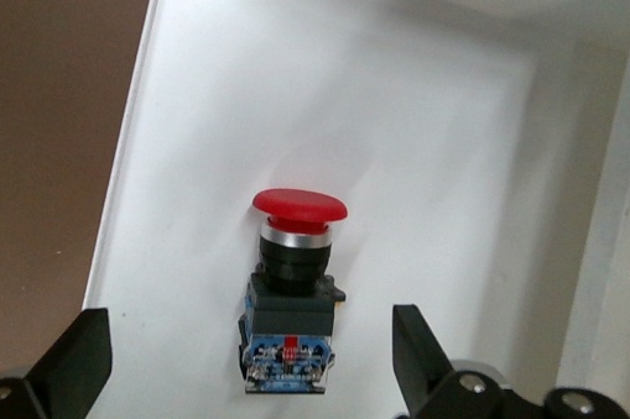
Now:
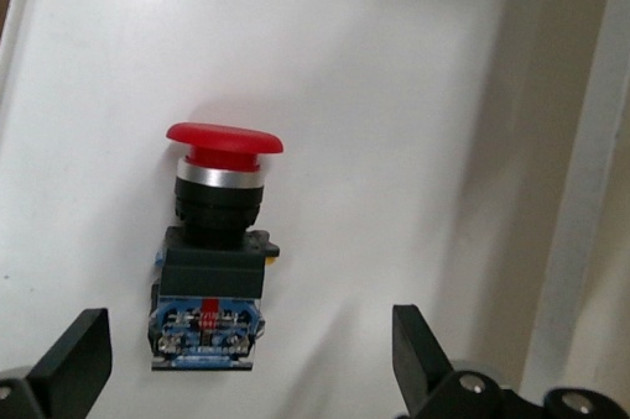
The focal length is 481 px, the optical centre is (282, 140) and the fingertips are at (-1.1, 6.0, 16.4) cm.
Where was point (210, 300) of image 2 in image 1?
[291, 337]
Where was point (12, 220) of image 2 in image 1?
[128, 269]
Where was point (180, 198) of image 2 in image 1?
[264, 254]
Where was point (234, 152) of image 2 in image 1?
[307, 220]
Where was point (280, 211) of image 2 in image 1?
[344, 259]
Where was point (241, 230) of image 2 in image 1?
[314, 281]
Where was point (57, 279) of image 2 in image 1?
[163, 316]
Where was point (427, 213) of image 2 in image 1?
[468, 257]
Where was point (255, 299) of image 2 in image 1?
[326, 336]
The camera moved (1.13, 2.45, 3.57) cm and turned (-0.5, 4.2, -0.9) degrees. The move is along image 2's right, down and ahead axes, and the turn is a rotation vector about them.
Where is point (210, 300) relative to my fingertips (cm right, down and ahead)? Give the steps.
Same point in image 1: (291, 337)
Lens distortion: small
With the camera's turn undone = (291, 337) rotated by (0.5, -4.2, 0.9) degrees = (253, 332)
Disparity in x = 253 - 210 = 43 px
Pixels from centre = 253 - 282 = -29 px
Depth = (focal length * move right - pixels from centre * move ahead) / disparity = (481 * 1.13 - (-29) * 3.57) / 43 = (543.53 - (-103.53)) / 43 = 647.06 / 43 = 15.0 cm
Right of the camera = (x - centre x) * depth / focal length = (210 - 282) * 15.0 / 481 = -2.2 cm
Down from the camera = (y - centre y) * depth / focal length = (300 - 140) * 15.0 / 481 = 5.0 cm
Offset = (right, down, depth) - fingertips = (-2.2, 5.0, 15.0) - (-1.1, 6.0, 16.4) = (-1.1, -1.0, -1.4) cm
Between the fingers? maybe
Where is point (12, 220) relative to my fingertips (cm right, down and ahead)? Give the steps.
Same point in image 1: (128, 269)
Lens distortion: small
With the camera's turn undone = (128, 269) rotated by (0.5, -4.2, 0.9) degrees = (86, 265)
Disparity in x = 86 - 12 = 74 px
Pixels from centre = 86 - 282 = -196 px
Depth = (focal length * move right - pixels from centre * move ahead) / disparity = (481 * 1.13 - (-196) * 3.57) / 74 = (543.53 - (-699.72)) / 74 = 1243.25 / 74 = 16.8 cm
Right of the camera = (x - centre x) * depth / focal length = (12 - 282) * 16.8 / 481 = -9.4 cm
Down from the camera = (y - centre y) * depth / focal length = (220 - 140) * 16.8 / 481 = 2.8 cm
Offset = (right, down, depth) - fingertips = (-9.4, 2.8, 16.8) - (-1.1, 6.0, 16.4) = (-8.3, -3.2, 0.4) cm
Between the fingers? no
